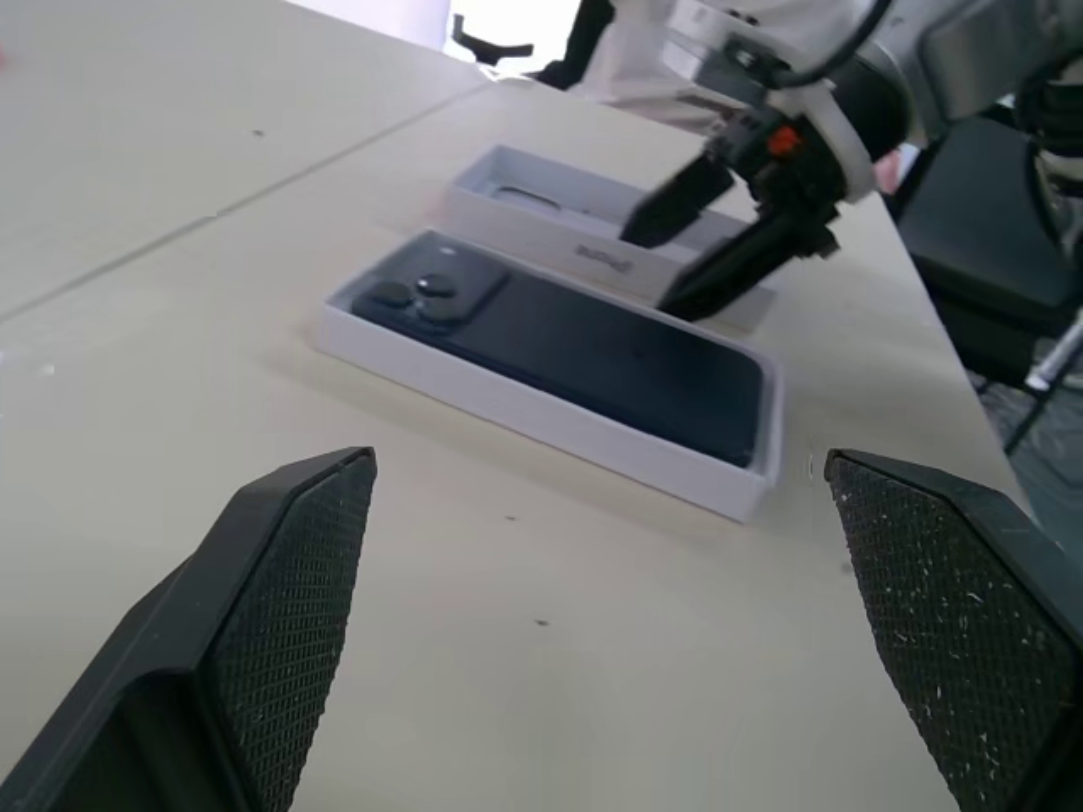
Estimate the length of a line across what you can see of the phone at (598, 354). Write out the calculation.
Physical size: about 15.9 cm
Opposite edges: (377, 268), (757, 417)
Size in pixels = sqrt((757 - 377)^2 + (417 - 268)^2) = 408 px
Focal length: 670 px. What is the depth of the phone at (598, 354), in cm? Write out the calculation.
Distance = focal length * physical size / size in pixels = 670 * 15.9 / 408 = 26.1 cm
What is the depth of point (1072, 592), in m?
0.061
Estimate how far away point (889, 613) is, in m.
0.085
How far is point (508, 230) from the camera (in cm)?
35.6
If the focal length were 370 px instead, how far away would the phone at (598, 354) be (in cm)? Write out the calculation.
Distance = focal length * physical size / size in pixels = 370 * 15.9 / 408 = 14.4 cm
